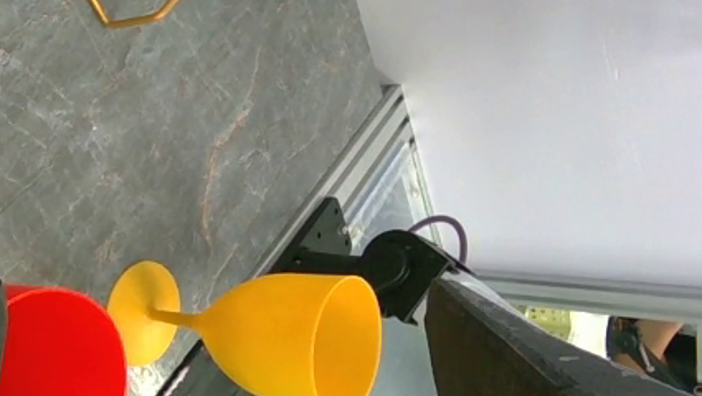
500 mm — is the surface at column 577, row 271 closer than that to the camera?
no
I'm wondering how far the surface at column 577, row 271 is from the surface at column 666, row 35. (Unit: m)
approx. 0.318 m
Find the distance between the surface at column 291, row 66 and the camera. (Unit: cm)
approx. 66.2 cm
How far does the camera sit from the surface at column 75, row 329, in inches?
approx. 9.8 in
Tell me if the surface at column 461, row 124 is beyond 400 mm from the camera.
yes
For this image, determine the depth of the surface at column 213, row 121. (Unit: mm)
approx. 563 mm
